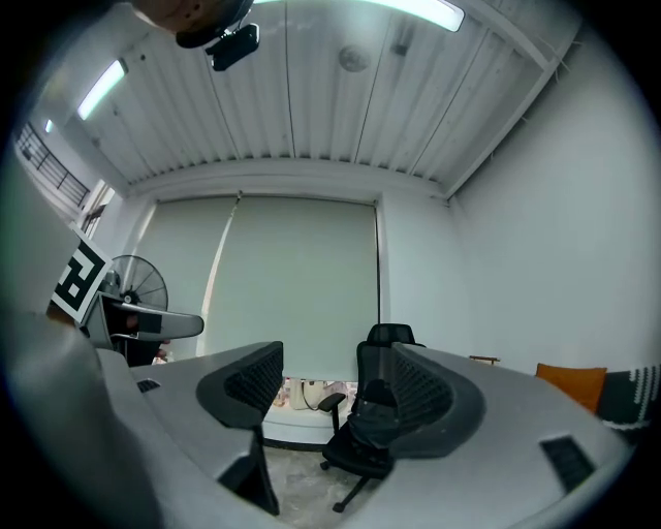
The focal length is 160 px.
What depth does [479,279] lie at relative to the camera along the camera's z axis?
1.354m

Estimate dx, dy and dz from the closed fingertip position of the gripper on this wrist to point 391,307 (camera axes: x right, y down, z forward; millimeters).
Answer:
(511, 314, 1184)

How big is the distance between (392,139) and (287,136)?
114.9cm

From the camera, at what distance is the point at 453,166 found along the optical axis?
5.085 ft

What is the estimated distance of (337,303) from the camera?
1466 mm

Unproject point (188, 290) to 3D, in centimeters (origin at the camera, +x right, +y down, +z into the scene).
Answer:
(-155.8, 27.7, 132.2)

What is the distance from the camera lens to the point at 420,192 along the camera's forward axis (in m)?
1.798

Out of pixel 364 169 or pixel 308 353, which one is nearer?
pixel 308 353

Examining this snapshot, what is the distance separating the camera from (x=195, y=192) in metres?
1.647

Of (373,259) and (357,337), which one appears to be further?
(373,259)

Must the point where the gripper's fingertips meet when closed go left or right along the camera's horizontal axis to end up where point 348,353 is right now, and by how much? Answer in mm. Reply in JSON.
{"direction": "right", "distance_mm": 143}

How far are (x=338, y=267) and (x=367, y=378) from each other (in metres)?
1.028

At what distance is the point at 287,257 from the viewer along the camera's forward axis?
1562 mm

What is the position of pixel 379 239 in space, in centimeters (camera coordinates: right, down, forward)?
(51.4, -29.0, 170.9)

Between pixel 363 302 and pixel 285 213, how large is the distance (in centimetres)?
130.5

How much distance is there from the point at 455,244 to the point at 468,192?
715 millimetres

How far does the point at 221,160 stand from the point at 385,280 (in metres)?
2.482

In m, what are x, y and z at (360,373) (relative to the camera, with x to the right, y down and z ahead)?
(0.208, 0.826, 1.051)

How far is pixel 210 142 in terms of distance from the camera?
4.249ft

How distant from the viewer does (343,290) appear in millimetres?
1512

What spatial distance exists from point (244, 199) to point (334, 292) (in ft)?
5.230

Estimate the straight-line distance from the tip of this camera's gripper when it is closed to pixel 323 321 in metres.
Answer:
1.375

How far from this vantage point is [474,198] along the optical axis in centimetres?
144.9

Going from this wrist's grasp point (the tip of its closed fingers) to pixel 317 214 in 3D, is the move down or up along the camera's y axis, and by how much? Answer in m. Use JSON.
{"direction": "up", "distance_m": 0.644}

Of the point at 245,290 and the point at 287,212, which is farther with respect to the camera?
the point at 287,212
